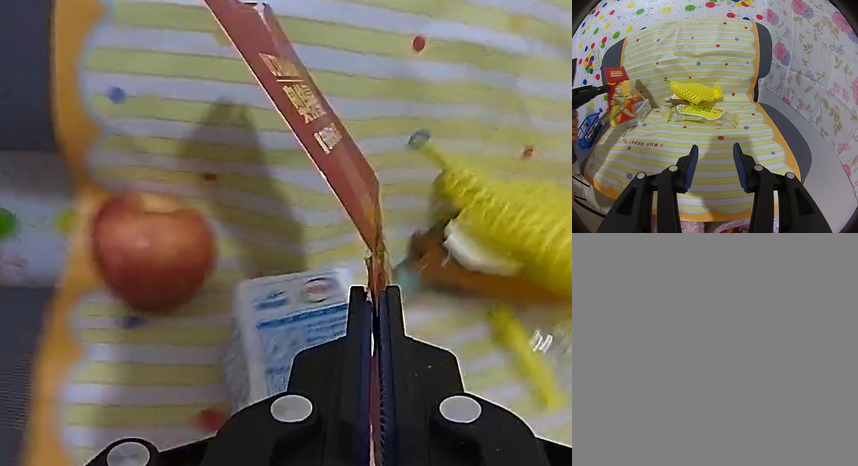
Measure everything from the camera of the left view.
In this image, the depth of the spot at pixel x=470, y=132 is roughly 0.336 m.
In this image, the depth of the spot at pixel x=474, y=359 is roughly 0.306 m.
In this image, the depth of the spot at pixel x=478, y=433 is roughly 0.073 m.
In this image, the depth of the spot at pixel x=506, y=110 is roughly 0.330 m.
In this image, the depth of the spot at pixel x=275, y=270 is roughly 0.374 m.
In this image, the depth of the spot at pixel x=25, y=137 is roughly 0.296 m.
